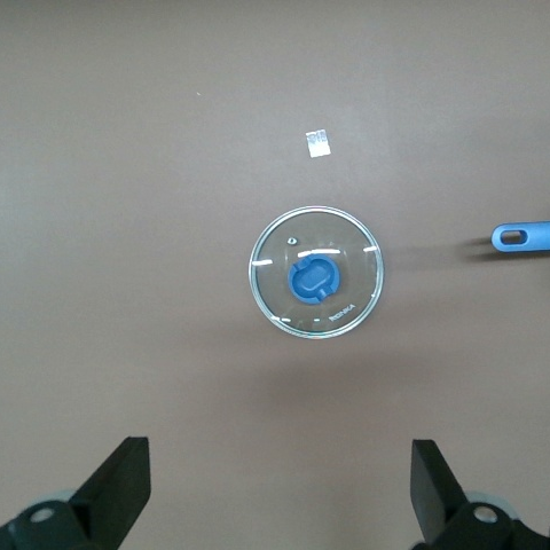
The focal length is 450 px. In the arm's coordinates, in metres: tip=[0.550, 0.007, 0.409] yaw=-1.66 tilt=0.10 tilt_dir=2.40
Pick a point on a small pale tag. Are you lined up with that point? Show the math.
Small pale tag: at (316, 141)
Spot straight below the gripper: (321, 276)
Error right in the picture ≈ -0.004 m
Error up in the picture ≈ 0.166 m
Picture right, in the arm's axes = (cos(yaw), sin(yaw)) = (cos(-1.66), sin(-1.66)) = (-0.089, -0.996)
Picture up, in the arm's axes = (-sin(yaw), cos(yaw)) = (0.996, -0.089)
Move = error right × picture right + error up × picture up = -0.004 × (-0.089, -0.996) + 0.166 × (0.996, -0.089) = (0.166, -0.011) m
New position = tip + move = (0.550, 0.007) + (0.166, -0.011) = (0.716, -0.004) m
Length of the move = √(0.166² + (-0.011)²) = 0.166 m
Lined up (within 0.02 m)? 0.166 ≥ 0.02, so no
